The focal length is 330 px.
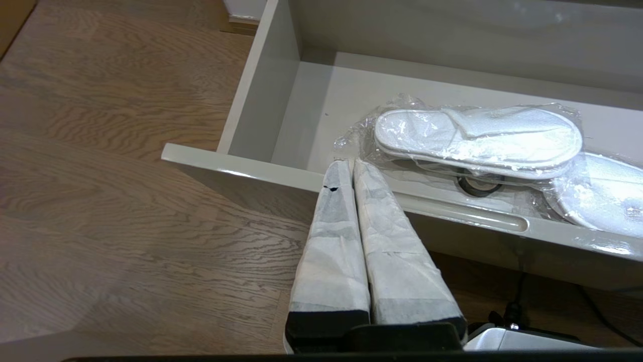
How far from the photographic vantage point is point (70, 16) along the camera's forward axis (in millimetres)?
1246

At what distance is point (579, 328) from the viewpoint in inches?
30.54

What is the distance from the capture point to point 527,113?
46.6 centimetres

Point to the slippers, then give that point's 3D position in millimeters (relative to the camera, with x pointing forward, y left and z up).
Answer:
[477,136], at (452, -216, 70)

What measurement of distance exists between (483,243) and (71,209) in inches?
45.92

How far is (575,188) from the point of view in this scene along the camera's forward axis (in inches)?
17.40

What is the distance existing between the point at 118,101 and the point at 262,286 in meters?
0.803

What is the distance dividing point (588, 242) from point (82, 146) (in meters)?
1.308

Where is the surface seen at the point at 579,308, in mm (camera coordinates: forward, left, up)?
(787, -624, -295)

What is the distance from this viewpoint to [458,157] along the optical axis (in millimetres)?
455

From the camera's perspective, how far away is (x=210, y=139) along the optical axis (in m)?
1.015

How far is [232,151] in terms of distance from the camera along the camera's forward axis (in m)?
0.393

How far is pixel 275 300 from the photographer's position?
862 millimetres

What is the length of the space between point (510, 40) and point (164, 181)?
942 millimetres

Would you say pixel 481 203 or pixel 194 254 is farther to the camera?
pixel 194 254

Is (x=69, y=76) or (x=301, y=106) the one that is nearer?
(x=301, y=106)

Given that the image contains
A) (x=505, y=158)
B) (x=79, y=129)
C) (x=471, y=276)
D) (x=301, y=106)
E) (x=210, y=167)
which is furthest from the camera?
(x=79, y=129)

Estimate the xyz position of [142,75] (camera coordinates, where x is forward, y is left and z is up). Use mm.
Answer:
(1119, 619, 383)
